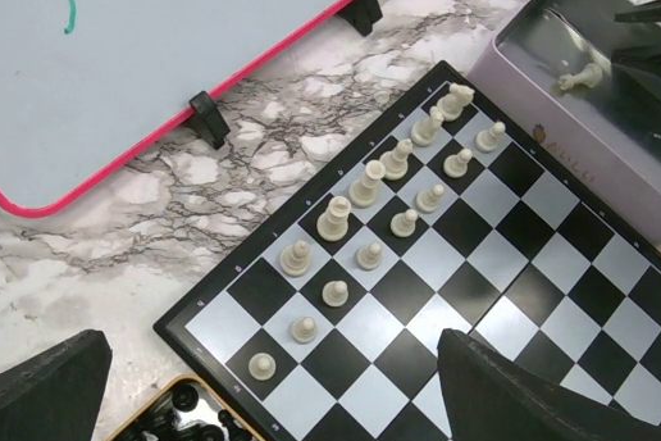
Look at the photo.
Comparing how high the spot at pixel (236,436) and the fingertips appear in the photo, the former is lower.
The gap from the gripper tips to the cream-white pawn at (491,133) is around 290mm.
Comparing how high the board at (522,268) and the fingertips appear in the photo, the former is higher.
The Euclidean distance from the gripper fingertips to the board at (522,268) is 271mm.
